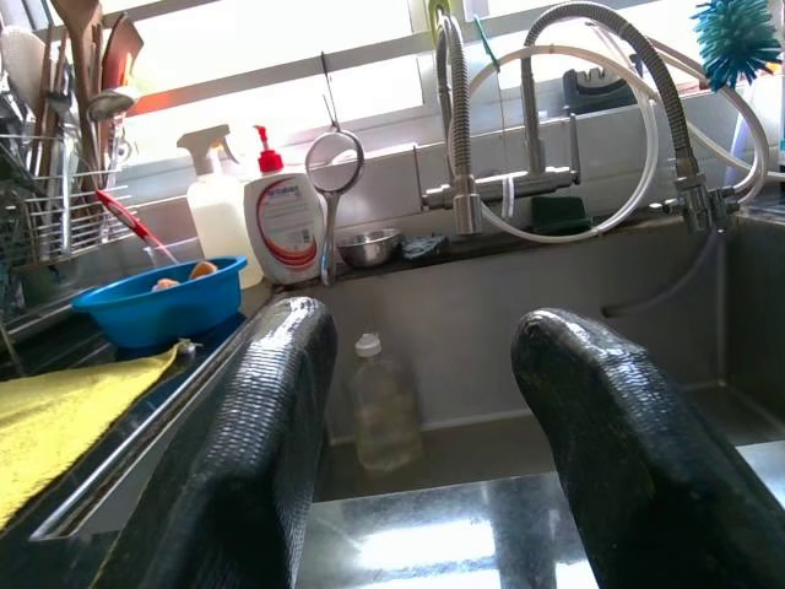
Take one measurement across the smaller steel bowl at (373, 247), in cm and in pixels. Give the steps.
Actual size ≈ 7.7 cm
Opposite edges: (341, 256), (400, 241)
Size in pixels = √((400 − 341)² + (256 − 241)²) = 61 px
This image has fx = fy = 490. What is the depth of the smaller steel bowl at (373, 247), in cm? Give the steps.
Distance = focal length × actual size ÷ size in pixels = 490 × 7.7 ÷ 61 = 61.9 cm
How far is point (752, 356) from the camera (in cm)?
55.9
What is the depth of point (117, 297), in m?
0.523
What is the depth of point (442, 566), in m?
0.160
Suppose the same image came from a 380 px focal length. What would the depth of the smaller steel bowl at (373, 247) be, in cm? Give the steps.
Distance = focal length × actual size ÷ size in pixels = 380 × 7.7 ÷ 61 = 48.0 cm
